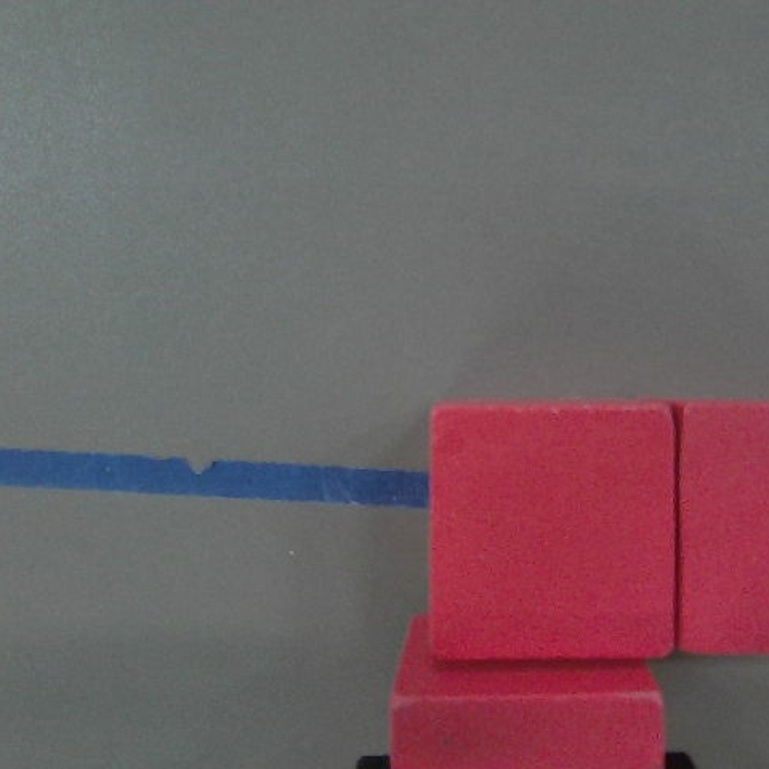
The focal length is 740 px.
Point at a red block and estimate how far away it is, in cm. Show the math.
Pixel: (551, 492)
Edges: (551, 402), (551, 657)
Size in pixels = 657 - 402 = 255 px
True size: about 5.1 cm
Depth = focal length * true size / size in pixels = 740 * 5.1 / 255 = 14.8 cm
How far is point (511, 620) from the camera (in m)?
0.149
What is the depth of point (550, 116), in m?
0.198
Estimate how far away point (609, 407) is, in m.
0.151
